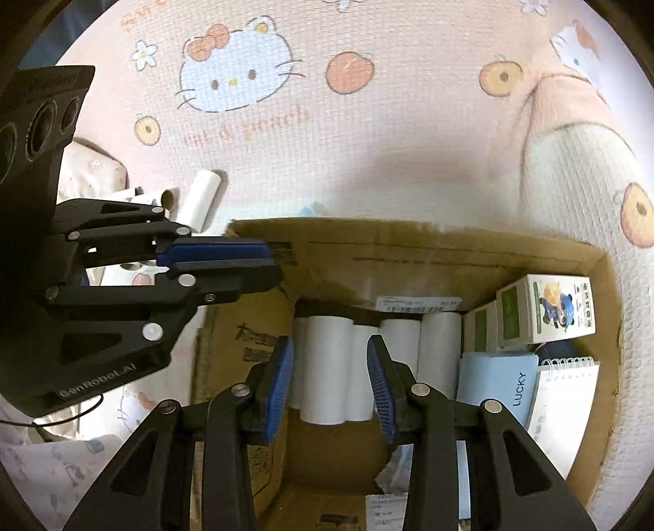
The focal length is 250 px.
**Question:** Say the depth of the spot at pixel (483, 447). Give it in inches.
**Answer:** Its depth is about 2 in.

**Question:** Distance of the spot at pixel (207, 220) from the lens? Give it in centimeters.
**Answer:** It's about 41 cm away.

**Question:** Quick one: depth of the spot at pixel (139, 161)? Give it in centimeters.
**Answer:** I'd say 34 cm.

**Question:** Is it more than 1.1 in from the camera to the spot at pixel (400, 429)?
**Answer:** yes

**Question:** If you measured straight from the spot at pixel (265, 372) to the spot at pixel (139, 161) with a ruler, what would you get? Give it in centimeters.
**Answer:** Around 48 cm, point to point.

